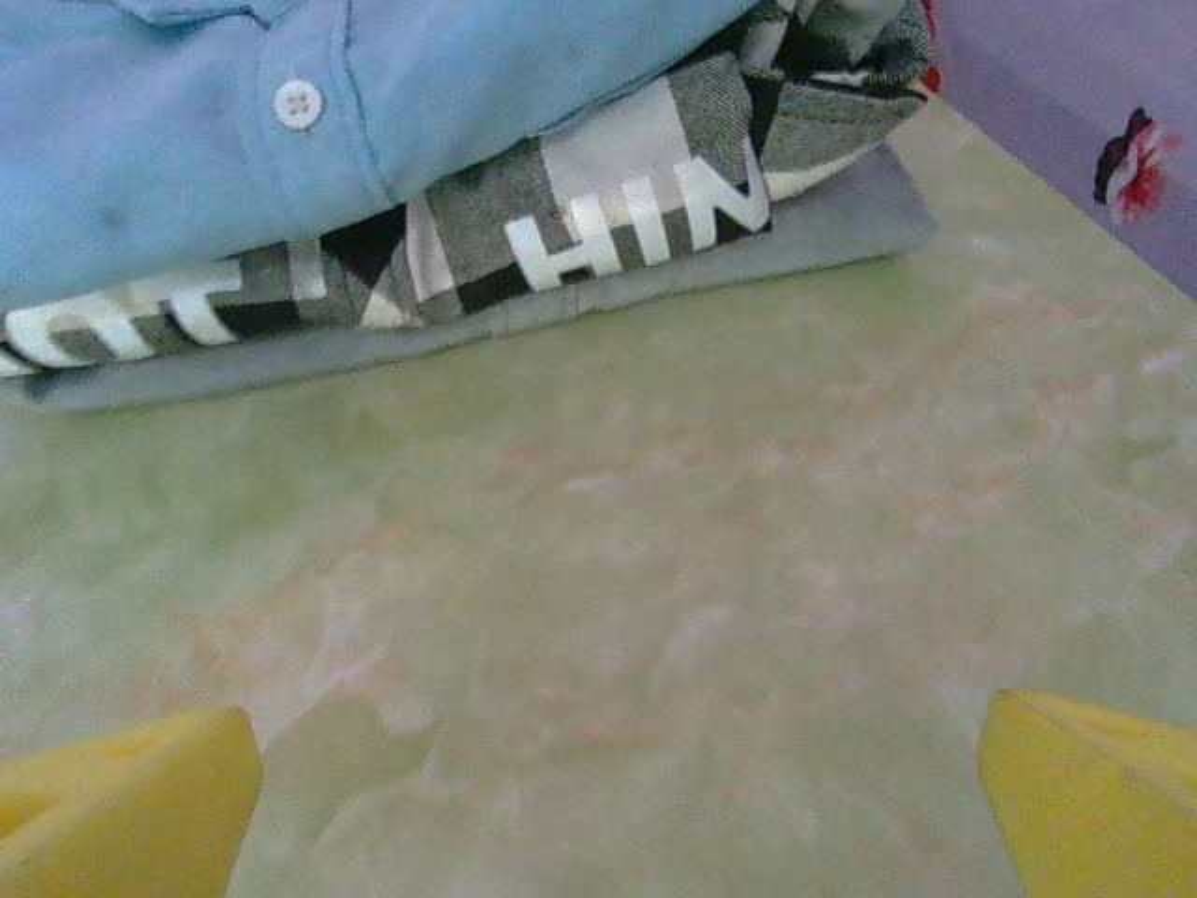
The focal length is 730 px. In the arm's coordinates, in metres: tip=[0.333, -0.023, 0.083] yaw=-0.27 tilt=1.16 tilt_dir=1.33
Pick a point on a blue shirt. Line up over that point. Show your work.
Blue shirt: at (176, 131)
Where the gripper would land: (647, 861)
Gap right in the image ≈ -0.100 m
Gap up in the image ≈ 0.139 m
Image right, in the arm's axes = (cos(yaw), sin(yaw)) = (cos(-0.27), sin(-0.27)) = (0.964, -0.267)
Image up, in the arm's axes = (-sin(yaw), cos(yaw)) = (0.267, 0.964)
Move = gap right · image right + gap up · image up = -0.100 · (0.964, -0.267) + 0.139 · (0.267, 0.964) = (-0.059, 0.161) m
Goal = tip + move = (0.333, -0.023) + (-0.059, 0.161) = (0.274, 0.138) m
Distance to move = √((-0.059)² + 0.161²) = 0.171 m
Lined up already (within 0.02 m)? 0.171 ≥ 0.02, so no
